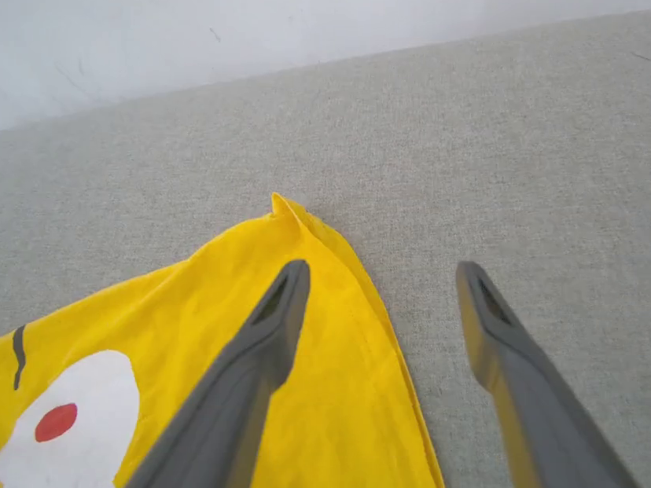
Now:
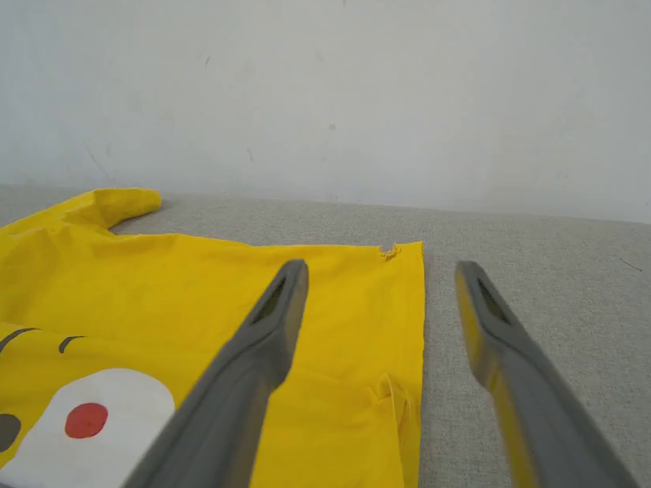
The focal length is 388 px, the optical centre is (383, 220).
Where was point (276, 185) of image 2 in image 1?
[253, 62]
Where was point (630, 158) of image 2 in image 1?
out of view
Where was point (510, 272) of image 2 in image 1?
[499, 93]
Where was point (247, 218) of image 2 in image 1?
[218, 100]
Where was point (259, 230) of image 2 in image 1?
[231, 109]
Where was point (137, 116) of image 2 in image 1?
[88, 21]
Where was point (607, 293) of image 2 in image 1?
[611, 94]
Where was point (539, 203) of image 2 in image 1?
[545, 12]
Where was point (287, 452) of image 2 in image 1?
hidden
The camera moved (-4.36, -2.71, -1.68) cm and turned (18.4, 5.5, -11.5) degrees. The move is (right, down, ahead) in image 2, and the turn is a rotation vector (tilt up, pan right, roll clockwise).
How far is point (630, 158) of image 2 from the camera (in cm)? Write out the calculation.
Same point in image 1: out of view, so can't triangulate
Depth by eye: about 48.9 cm
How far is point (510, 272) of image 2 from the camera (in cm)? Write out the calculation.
Same point in image 1: (499, 93)
Lens distortion: small
Without the rotation = (499, 93) rotated by (-18.4, -5.5, 11.5) degrees = (465, 243)
Shift in x = 465 - 510 = -45 px
Pixels from centre = 465 - 383 = 82 px
Depth = (focal length * move right - pixels from centre * move ahead) / shift = (388 * (-4.36) - 82 * (-1.68)) / (-45) = (-1691.68 - (-137.76)) / (-45) = -1553.92 / (-45) = 34.5 cm
